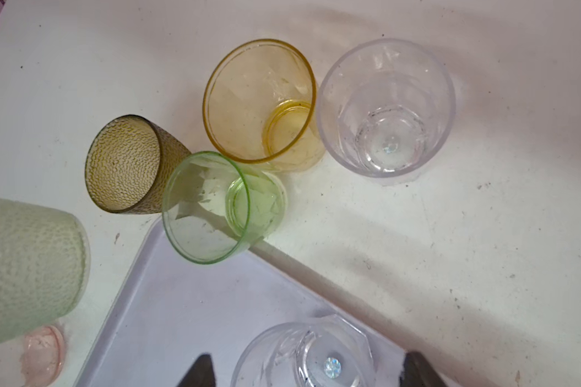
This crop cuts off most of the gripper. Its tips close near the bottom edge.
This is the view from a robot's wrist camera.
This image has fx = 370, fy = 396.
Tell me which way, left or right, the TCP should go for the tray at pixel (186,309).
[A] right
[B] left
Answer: B
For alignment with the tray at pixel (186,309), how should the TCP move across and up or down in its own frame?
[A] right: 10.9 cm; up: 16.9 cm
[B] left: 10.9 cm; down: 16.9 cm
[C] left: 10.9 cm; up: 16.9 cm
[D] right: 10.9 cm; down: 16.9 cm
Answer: B
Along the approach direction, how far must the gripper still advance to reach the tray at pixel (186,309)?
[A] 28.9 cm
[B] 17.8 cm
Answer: B
